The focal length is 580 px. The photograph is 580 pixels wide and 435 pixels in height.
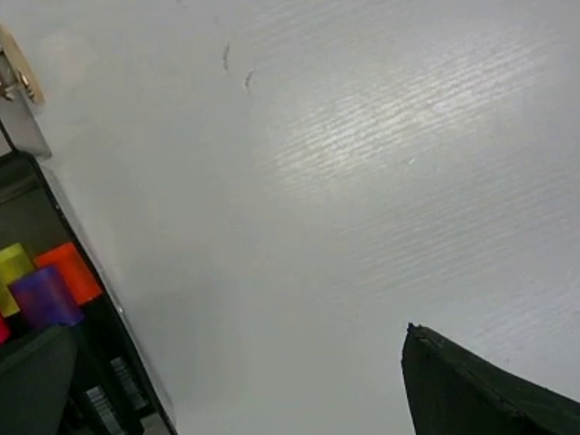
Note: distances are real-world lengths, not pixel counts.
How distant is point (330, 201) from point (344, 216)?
1.2 centimetres

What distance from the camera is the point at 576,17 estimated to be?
13.73 inches

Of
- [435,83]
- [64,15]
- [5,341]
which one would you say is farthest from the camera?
[435,83]

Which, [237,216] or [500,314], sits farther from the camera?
[500,314]

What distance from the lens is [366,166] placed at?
336 millimetres

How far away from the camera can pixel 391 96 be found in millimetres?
335

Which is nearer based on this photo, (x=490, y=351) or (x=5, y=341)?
(x=5, y=341)

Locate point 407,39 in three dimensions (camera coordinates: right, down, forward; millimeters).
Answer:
(65, -98, 335)

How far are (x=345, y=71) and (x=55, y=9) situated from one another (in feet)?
0.52

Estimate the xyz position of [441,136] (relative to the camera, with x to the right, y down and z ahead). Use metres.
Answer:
(0.086, -0.045, 0.341)

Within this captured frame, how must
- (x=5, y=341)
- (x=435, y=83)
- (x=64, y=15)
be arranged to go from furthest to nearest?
1. (x=435, y=83)
2. (x=64, y=15)
3. (x=5, y=341)

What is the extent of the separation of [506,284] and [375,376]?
97mm

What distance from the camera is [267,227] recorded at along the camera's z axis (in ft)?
1.08

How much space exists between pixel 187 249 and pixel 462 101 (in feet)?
0.58

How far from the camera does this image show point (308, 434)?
1.116 ft

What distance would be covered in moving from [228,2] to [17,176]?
145mm

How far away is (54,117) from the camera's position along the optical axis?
30.8 cm

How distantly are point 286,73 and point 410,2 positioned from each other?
0.08 m

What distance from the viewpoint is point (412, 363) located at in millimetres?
140

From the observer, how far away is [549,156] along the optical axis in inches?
13.85

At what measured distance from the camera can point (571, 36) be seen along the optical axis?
349 mm

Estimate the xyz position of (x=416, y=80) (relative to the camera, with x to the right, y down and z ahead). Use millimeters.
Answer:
(71, -76, 337)

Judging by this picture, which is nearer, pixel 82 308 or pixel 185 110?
pixel 82 308
